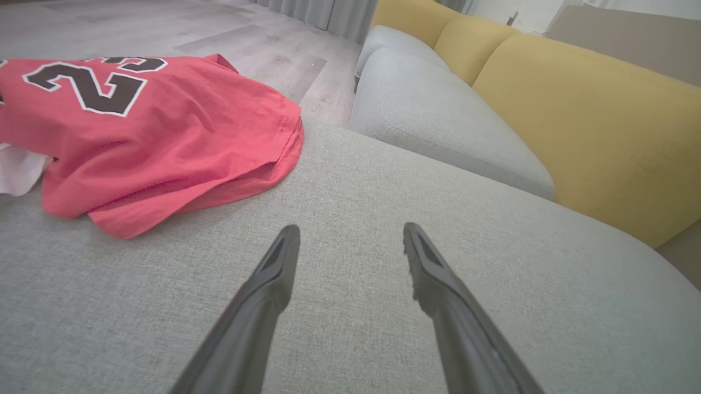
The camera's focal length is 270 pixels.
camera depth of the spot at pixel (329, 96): 1592 millimeters
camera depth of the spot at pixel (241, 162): 256 millimeters
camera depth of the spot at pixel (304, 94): 1488 millimeters
